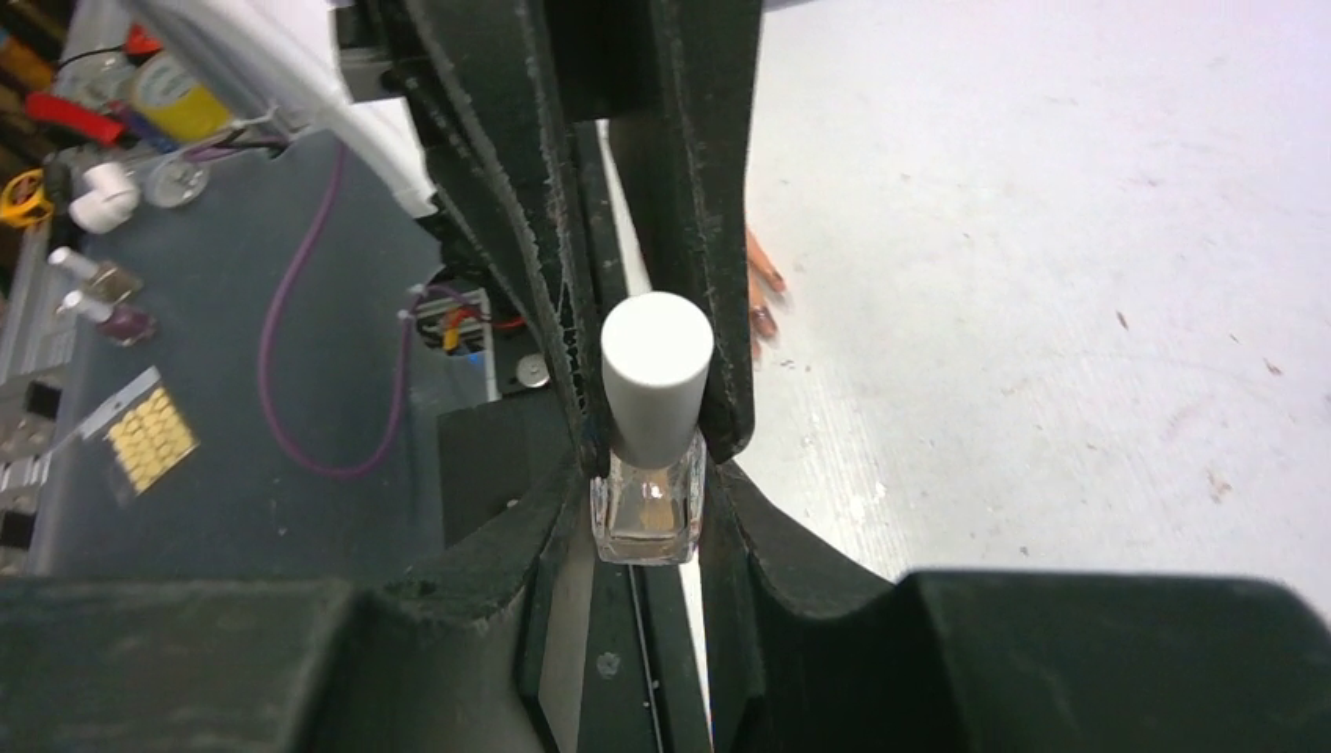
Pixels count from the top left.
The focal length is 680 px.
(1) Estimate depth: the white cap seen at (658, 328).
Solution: 9.2 cm
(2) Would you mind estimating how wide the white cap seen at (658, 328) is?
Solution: 1.4 cm
